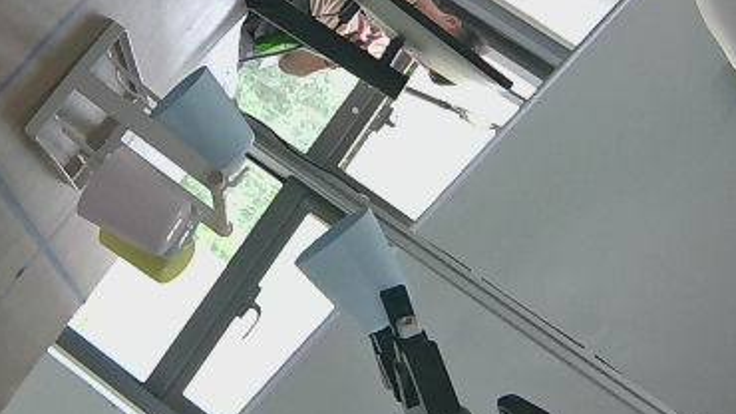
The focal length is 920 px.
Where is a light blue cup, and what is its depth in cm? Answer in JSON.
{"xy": [195, 110], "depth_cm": 84.8}
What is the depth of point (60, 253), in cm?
117.5
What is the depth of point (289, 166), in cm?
152.7
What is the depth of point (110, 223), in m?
0.827
